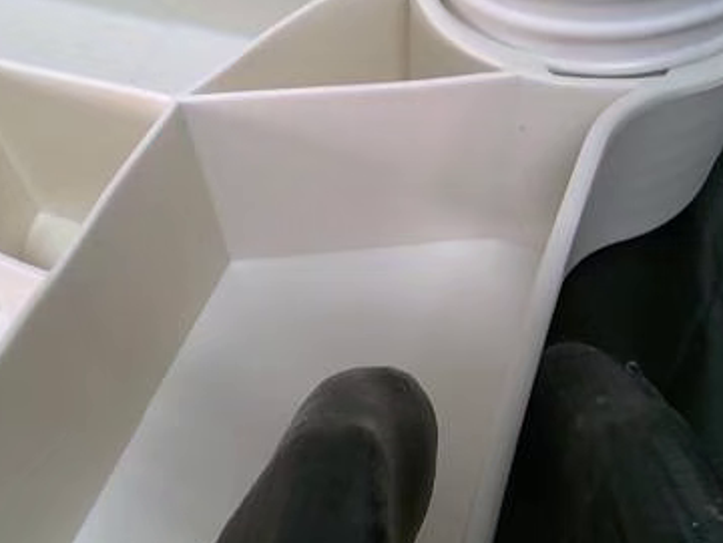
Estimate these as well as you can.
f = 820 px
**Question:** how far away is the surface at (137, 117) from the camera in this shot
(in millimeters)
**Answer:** ~146 mm

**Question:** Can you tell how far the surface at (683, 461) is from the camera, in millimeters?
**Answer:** ~68 mm

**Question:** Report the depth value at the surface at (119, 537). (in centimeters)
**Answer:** ~12.5 cm

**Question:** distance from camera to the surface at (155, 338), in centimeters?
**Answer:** ~13.9 cm

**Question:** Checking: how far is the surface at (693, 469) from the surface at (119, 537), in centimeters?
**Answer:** ~9.0 cm

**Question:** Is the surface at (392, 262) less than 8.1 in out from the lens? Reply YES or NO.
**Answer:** YES

